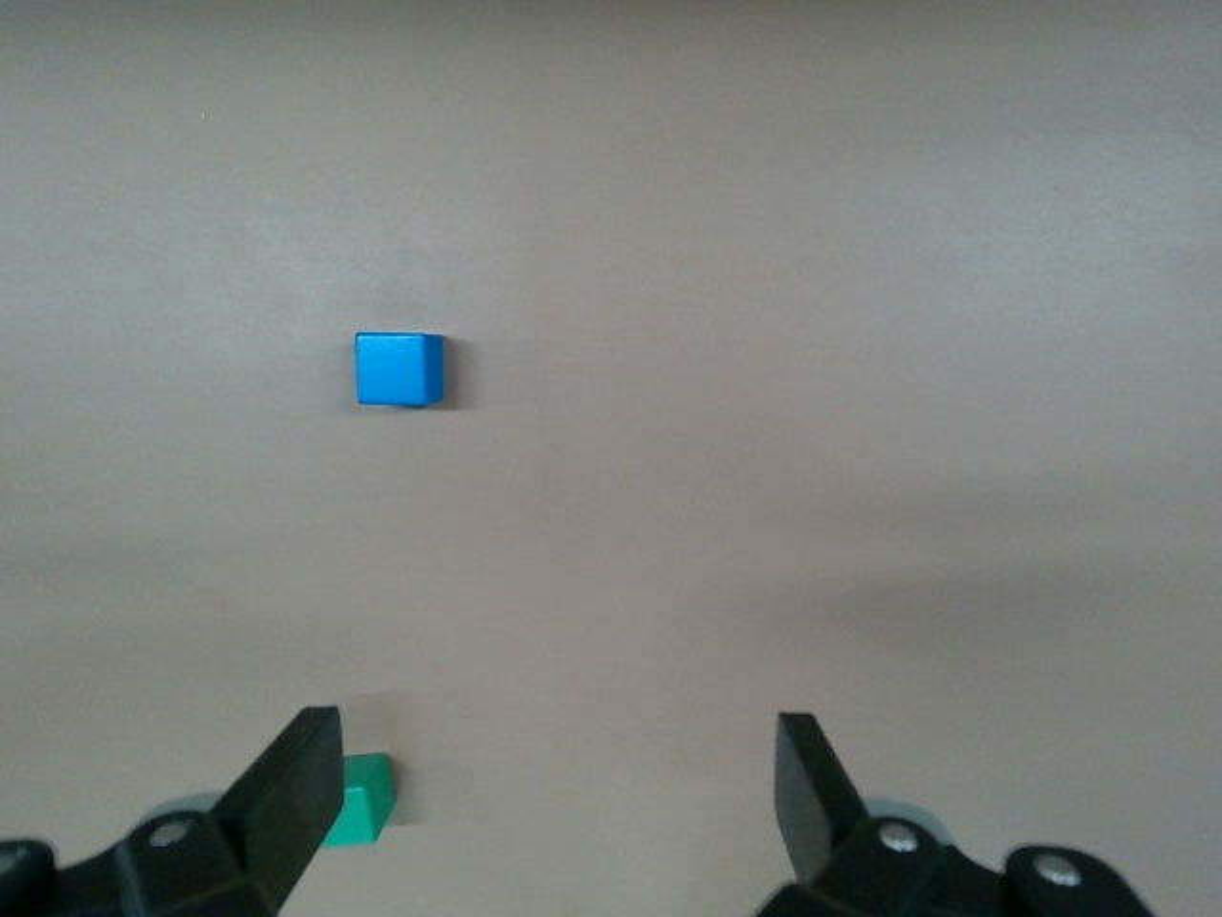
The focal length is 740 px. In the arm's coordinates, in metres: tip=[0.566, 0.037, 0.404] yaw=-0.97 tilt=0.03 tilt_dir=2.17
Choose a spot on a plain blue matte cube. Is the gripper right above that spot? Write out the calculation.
Plain blue matte cube: at (401, 363)
Spot straight below the gripper: (613, 477)
Gap right in the picture ~ -0.144 m
Gap up in the picture ~ 0.089 m
Picture right, in the arm's axes = (cos(yaw), sin(yaw)) = (cos(-0.97), sin(-0.97)) = (0.565, -0.825)
Picture up, in the arm's axes = (-sin(yaw), cos(yaw)) = (0.825, 0.565)
Move = gap right * picture right + gap up * picture up = -0.144 * (0.565, -0.825) + 0.089 * (0.825, 0.565) = (-0.008, 0.169) m
Target = tip + move = (0.566, 0.037) + (-0.008, 0.169) = (0.558, 0.206) m
Length of the move = sqrt((-0.008)**2 + 0.169**2) = 0.169 m
Lined up (within 0.02 m)? 0.169 >= 0.02, so no
